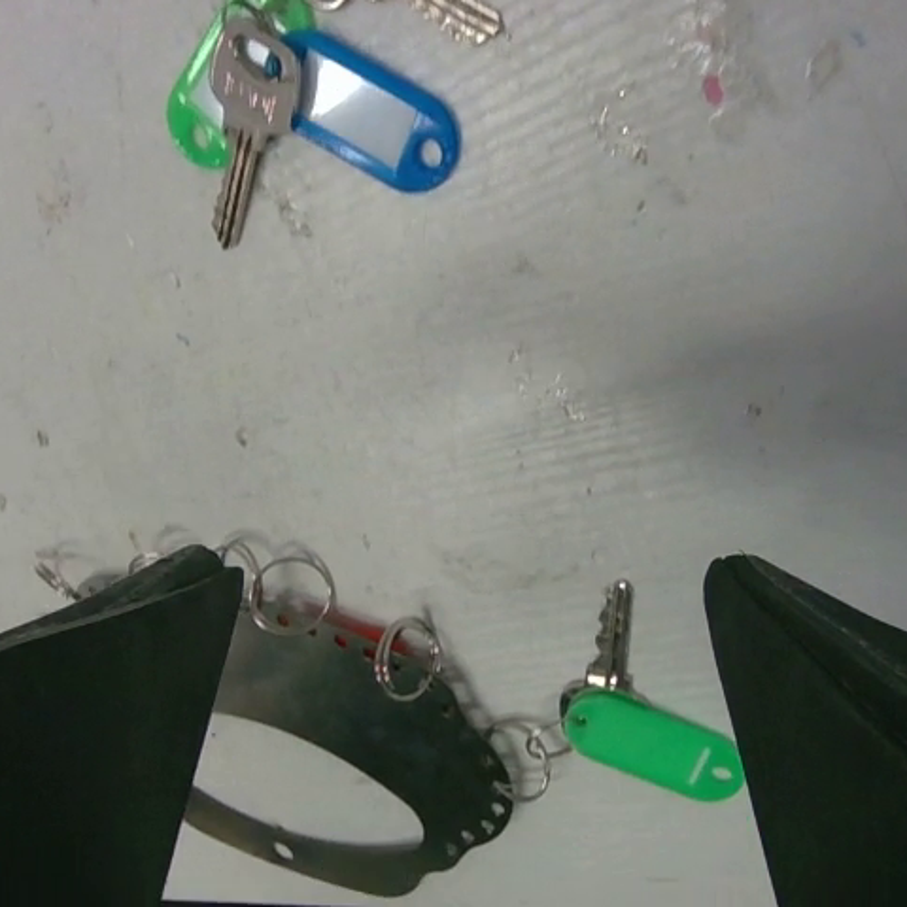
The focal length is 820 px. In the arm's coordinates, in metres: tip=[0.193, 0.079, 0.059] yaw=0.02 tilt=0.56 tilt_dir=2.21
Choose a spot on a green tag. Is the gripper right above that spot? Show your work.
Green tag: pixel (654, 741)
Spot straight below the gripper: (551, 436)
Gap right in the picture ≈ 0.033 m
Gap up in the picture ≈ -0.082 m
Picture right, in the arm's axes = (cos(yaw), sin(yaw)) = (cos(0.02), sin(0.02)) = (1.000, 0.020)
Picture up, in the arm's axes = (-sin(yaw), cos(yaw)) = (-0.020, 1.000)
Move = gap right · picture right + gap up · picture up = 0.033 · (1.000, 0.020) + (-0.082) · (-0.020, 1.000) = (0.035, -0.081) m
Target = tip + move = (0.193, 0.079) + (0.035, -0.081) = (0.228, -0.002) m
Length of the move = √(0.035² + (-0.081)²) = 0.088 m
Lined up (within 0.02 m)? 0.088 ≥ 0.02, so no
